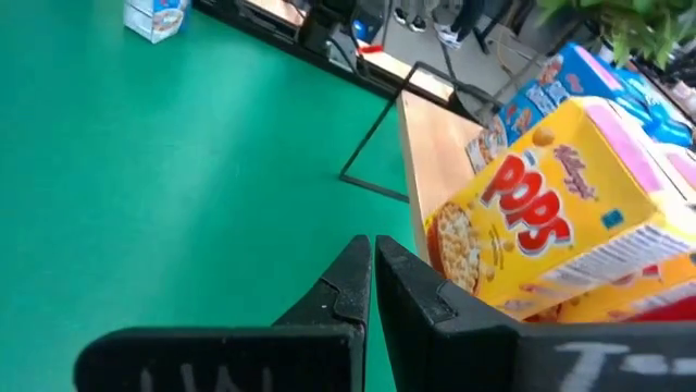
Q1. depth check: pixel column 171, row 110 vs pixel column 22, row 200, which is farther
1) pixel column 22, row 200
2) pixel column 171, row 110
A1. 2

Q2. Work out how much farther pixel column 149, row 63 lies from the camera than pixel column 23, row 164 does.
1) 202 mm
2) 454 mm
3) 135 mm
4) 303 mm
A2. 3

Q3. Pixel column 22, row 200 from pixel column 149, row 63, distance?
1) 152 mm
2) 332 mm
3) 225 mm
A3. 3

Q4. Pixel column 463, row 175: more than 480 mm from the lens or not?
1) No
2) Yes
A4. 1

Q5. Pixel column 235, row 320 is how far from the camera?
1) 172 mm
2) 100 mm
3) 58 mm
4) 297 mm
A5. 4

